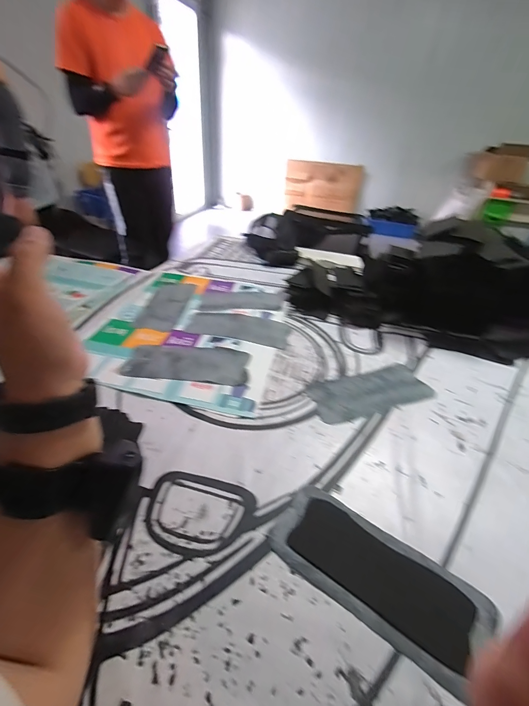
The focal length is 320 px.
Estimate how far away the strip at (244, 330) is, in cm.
70.1
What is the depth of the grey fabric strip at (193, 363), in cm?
59.7
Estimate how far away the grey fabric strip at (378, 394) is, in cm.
57.6
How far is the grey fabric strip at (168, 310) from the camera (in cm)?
75.6
